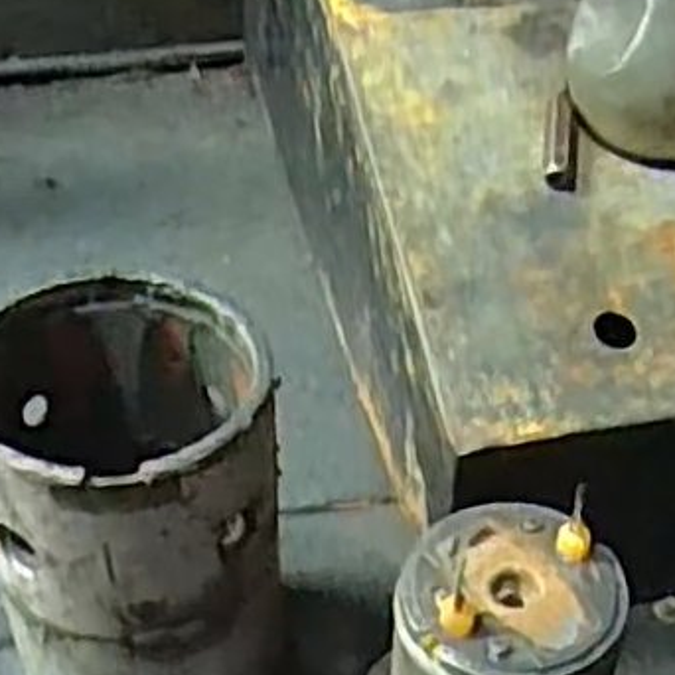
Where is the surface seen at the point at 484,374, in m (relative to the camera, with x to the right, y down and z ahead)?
(0.038, 0.009, 0.331)

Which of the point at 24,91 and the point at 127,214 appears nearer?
the point at 127,214

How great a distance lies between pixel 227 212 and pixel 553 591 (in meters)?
0.302

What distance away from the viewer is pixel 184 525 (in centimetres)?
27.8

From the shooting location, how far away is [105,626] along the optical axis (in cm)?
29.4

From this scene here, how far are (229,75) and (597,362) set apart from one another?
33.7 centimetres

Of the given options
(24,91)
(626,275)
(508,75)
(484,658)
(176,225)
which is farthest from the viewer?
(24,91)

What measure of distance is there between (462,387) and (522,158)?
0.267 feet

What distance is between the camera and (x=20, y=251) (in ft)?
1.697

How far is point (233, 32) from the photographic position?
642 mm

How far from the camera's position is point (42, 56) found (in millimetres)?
628

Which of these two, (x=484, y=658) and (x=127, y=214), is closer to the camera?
(x=484, y=658)

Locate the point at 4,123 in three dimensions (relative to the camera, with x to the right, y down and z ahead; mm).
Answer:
(-139, -89, 592)

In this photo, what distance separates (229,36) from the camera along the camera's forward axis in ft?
2.110

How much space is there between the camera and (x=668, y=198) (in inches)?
14.59

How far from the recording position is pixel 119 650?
301 millimetres

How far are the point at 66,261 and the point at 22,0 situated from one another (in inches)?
6.35

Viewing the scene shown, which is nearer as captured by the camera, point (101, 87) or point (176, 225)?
point (176, 225)

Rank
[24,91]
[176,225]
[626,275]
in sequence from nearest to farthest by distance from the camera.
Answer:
[626,275]
[176,225]
[24,91]

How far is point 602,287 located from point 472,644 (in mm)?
126

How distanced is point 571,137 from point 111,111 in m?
0.286

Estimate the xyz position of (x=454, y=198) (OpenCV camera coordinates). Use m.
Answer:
(0.033, -0.038, 0.366)

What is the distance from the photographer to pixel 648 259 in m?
0.356
